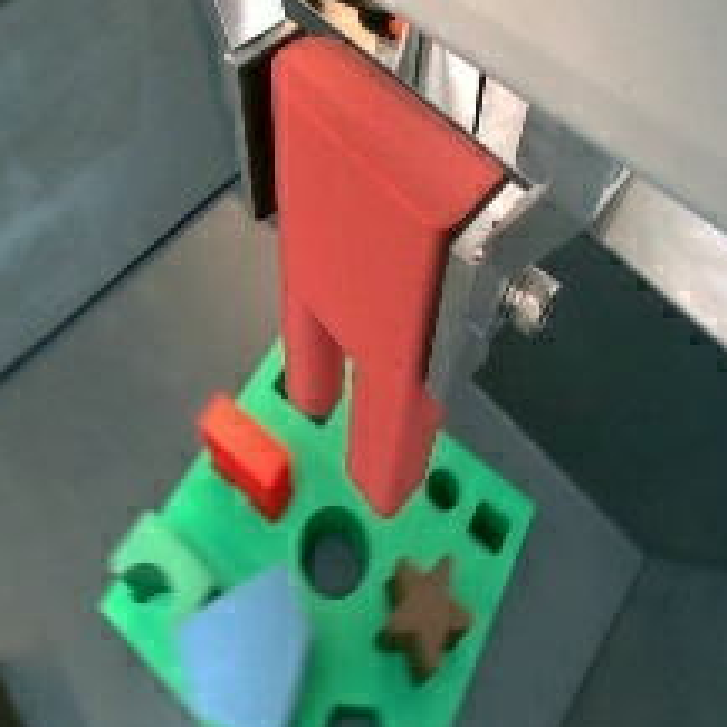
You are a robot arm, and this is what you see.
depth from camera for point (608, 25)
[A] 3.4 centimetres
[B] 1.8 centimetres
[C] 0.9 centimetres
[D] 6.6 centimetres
D
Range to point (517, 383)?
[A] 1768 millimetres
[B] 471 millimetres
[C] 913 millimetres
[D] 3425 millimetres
B
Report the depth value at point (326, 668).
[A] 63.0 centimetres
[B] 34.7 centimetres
B
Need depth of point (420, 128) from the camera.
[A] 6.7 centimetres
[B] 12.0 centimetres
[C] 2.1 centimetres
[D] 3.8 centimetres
B
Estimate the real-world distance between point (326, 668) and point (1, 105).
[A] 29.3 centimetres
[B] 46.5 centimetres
B
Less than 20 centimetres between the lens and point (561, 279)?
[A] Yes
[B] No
B
